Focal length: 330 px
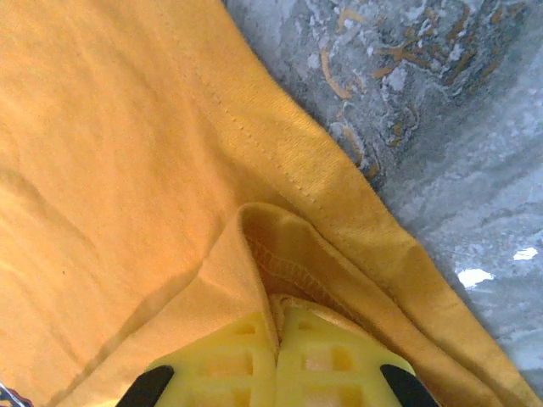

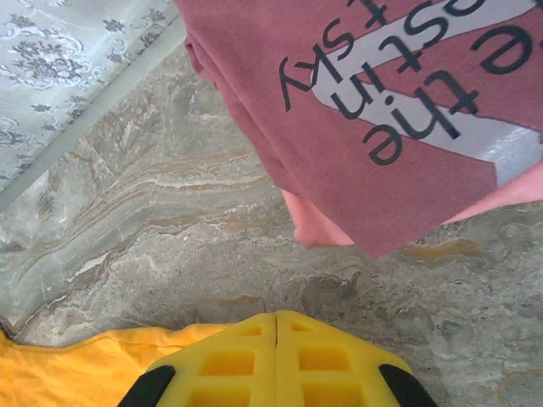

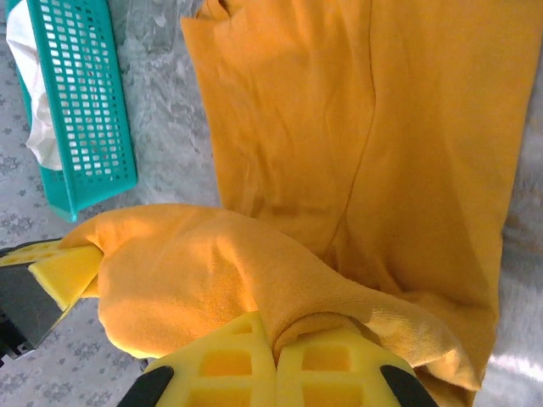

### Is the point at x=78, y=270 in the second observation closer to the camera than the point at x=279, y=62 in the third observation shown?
no

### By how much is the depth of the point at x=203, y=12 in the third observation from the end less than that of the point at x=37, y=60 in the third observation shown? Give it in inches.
17.7 in

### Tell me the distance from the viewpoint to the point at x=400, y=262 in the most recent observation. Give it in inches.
7.6 in

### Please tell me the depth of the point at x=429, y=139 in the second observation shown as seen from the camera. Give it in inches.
4.1 in

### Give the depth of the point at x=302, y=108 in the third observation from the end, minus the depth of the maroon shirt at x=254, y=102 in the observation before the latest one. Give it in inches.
-2.0 in

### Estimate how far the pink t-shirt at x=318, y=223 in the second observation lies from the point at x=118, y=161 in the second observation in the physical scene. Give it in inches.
7.4 in

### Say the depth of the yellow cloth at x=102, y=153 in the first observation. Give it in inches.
4.7 in

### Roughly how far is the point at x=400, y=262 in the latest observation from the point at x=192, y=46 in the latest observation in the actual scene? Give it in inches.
10.1 in

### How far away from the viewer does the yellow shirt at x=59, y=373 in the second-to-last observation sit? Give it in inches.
11.4 in

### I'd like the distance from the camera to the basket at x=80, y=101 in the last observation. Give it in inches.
17.7 in

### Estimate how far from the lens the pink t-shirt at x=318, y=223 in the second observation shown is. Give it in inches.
5.7 in

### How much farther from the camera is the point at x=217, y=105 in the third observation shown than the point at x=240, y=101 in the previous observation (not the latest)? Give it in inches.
6.3 in

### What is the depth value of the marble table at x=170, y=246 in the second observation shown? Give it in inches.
9.0 in

